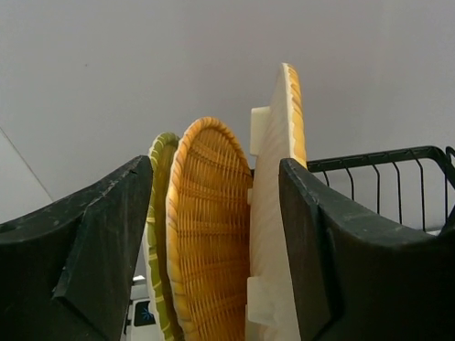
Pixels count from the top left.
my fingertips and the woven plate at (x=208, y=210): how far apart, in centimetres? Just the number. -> 13.5
